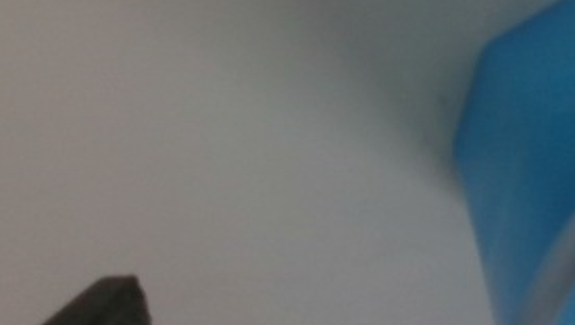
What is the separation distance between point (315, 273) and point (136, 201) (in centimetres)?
3.4

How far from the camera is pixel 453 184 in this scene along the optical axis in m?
0.170

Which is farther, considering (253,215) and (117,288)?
(253,215)

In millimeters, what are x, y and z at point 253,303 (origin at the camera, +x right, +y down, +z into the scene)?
(-6, 25, 175)

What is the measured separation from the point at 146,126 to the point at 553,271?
0.073 m

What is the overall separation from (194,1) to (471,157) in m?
0.055

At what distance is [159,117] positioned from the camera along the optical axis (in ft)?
0.531

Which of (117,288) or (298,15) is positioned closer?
(117,288)

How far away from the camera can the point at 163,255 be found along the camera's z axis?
0.171m

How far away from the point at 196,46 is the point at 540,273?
7.0 centimetres

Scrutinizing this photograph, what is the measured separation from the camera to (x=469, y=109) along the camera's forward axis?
0.165m

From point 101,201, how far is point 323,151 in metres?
0.038

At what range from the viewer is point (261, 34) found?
15.8cm

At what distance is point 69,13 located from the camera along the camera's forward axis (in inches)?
6.10

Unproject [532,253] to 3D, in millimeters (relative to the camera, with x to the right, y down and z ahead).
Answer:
(43, 16, 162)

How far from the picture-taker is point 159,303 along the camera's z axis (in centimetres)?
17.4

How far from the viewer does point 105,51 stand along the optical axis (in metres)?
0.157

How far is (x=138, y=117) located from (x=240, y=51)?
0.066 feet

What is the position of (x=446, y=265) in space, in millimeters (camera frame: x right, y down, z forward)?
(30, 19, 175)

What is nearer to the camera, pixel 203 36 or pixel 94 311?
pixel 94 311

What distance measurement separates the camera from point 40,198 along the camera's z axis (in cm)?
16.6
